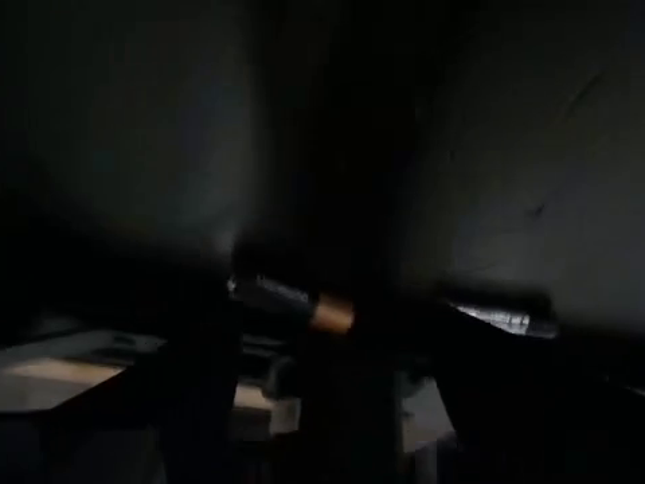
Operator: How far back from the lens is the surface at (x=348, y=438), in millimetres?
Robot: 150 mm
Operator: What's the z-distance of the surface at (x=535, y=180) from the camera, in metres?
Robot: 0.114 m
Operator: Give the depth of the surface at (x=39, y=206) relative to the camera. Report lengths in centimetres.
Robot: 13.1 cm
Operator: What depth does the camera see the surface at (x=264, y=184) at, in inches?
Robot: 4.7 in
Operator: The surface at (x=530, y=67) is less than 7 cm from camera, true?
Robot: no
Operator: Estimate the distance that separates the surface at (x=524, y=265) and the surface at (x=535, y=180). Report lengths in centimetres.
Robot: 4.0 cm
